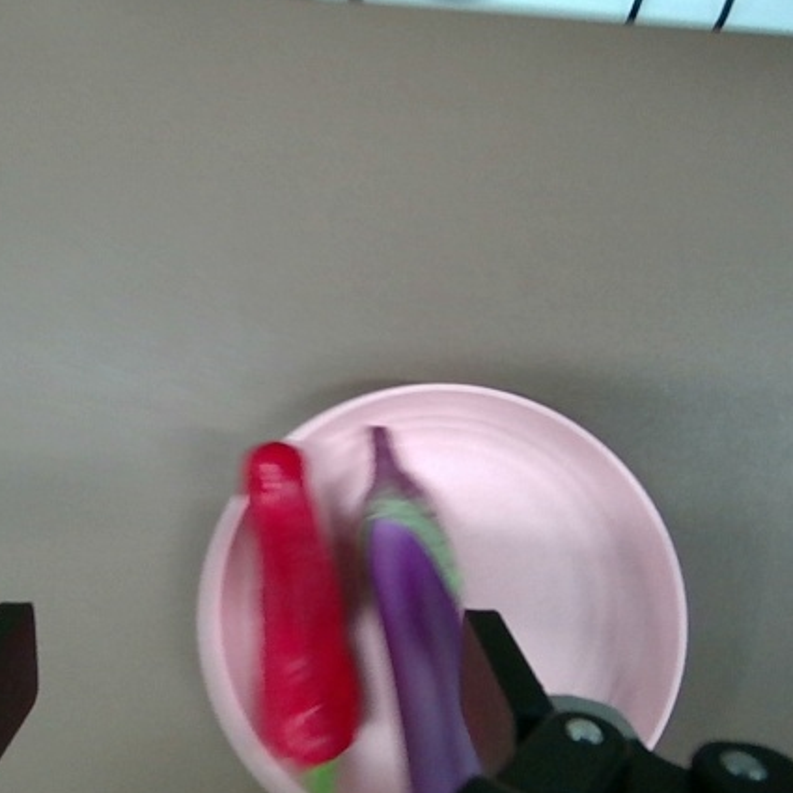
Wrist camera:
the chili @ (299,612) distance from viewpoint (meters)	0.284
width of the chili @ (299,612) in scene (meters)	0.035
